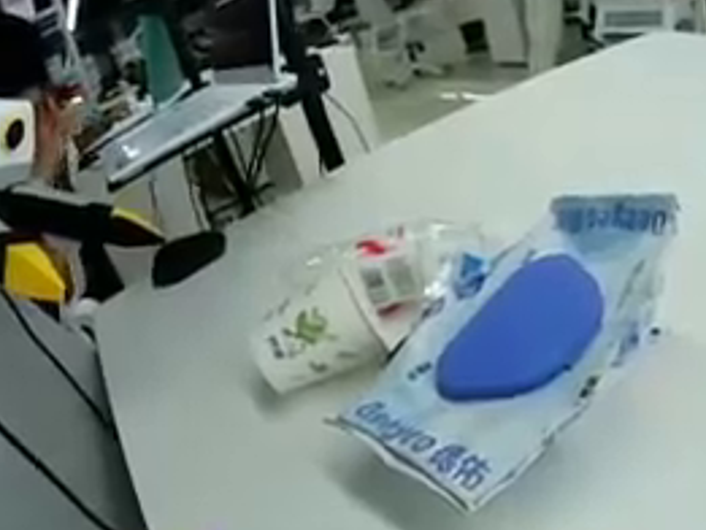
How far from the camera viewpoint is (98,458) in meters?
0.402

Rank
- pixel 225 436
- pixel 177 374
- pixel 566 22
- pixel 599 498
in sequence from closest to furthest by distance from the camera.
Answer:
pixel 599 498 → pixel 225 436 → pixel 177 374 → pixel 566 22

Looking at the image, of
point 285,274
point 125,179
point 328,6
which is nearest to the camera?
point 285,274

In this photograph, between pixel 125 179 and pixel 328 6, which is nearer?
pixel 125 179

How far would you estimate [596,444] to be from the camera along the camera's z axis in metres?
0.268

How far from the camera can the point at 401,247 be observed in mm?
416

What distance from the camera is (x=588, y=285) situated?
297 millimetres

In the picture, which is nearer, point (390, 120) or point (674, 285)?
point (674, 285)

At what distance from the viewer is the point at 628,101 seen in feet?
2.282

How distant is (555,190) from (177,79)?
116.3 centimetres

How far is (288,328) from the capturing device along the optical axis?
370 mm

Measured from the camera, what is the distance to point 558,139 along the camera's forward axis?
64.7 centimetres

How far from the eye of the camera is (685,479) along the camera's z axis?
0.227 metres

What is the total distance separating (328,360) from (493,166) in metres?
0.360

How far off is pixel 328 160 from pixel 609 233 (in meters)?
0.649

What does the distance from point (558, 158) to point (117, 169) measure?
0.518 meters

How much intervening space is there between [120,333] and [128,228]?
207mm

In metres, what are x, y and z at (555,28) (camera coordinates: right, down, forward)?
(1.297, -1.612, 3.429)

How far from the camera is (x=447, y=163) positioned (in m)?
0.682

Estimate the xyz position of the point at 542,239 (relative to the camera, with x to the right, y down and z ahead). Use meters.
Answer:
(0.123, -0.018, 0.359)

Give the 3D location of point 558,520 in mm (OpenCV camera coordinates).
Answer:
(94, 122, 239)

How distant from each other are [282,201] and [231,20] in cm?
31.0
